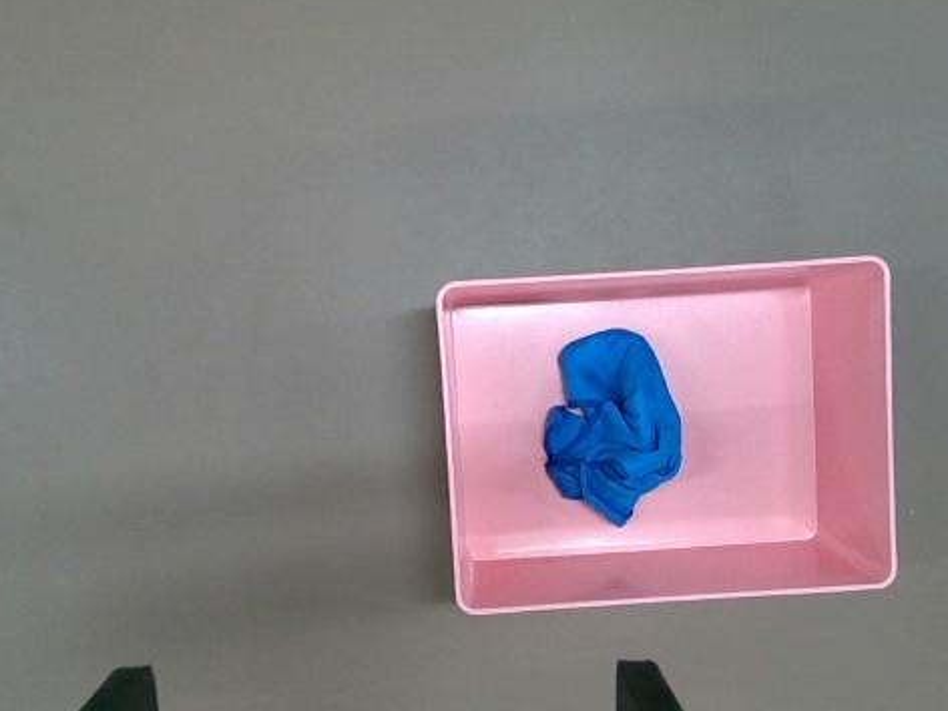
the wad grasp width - 4 inches
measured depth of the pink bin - 23 inches
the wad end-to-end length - 6 inches
